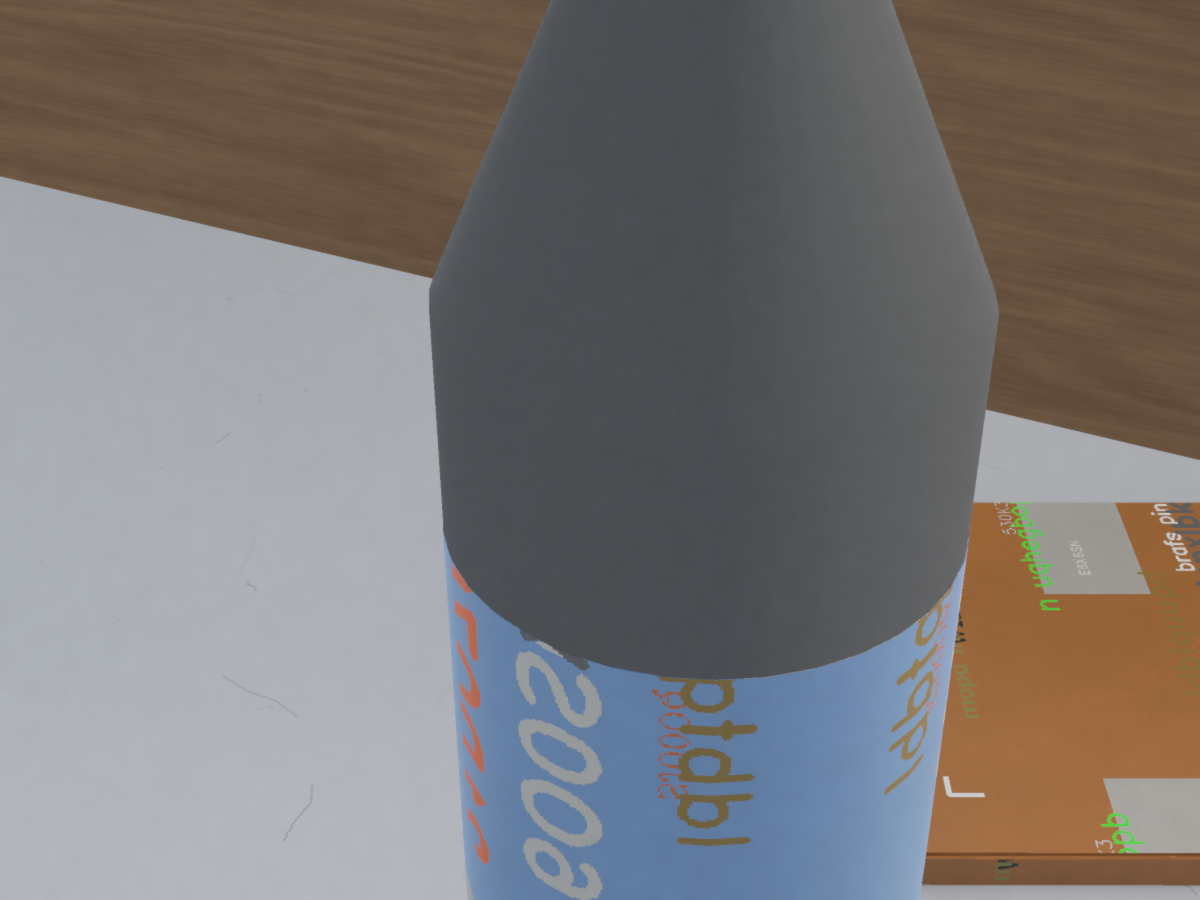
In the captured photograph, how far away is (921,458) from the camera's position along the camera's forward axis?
0.223m

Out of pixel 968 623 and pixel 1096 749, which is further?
pixel 968 623

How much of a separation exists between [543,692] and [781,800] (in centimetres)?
3.6

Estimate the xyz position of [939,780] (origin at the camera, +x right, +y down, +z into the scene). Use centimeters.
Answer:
(7.8, 7.6, 41.4)

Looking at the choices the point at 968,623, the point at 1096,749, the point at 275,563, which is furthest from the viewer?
the point at 275,563

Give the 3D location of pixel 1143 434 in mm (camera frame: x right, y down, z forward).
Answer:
(267, -8, 885)

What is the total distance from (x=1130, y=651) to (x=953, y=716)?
0.176 ft

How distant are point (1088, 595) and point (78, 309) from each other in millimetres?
349

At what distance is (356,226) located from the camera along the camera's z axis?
104.0 centimetres

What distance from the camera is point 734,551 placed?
8.65 inches

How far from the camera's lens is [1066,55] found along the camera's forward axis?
0.805 meters

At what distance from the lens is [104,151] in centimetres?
109.9

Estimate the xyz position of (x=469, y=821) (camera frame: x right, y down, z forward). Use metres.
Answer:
(-0.020, 0.058, 0.280)

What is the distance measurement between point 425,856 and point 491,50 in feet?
1.999

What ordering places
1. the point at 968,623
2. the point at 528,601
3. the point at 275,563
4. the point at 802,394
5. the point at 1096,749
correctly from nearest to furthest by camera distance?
the point at 802,394 → the point at 528,601 → the point at 1096,749 → the point at 968,623 → the point at 275,563

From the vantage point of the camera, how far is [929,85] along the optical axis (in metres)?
0.841

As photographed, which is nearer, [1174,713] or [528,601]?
[528,601]

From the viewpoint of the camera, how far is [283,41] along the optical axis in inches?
39.17

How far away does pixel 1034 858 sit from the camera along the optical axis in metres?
0.395

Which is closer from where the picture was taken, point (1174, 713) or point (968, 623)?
point (1174, 713)

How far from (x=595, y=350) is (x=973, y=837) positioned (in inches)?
8.91

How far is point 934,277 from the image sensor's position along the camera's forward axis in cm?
21.9
